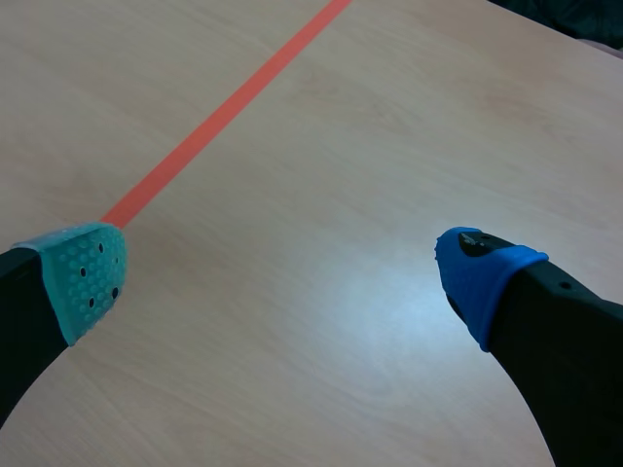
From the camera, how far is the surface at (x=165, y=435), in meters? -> 0.244 m.
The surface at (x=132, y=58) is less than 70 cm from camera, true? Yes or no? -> Yes.
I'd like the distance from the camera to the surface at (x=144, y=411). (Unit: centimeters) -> 24.9 cm.
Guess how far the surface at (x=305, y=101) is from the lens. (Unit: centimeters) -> 39.3 cm.
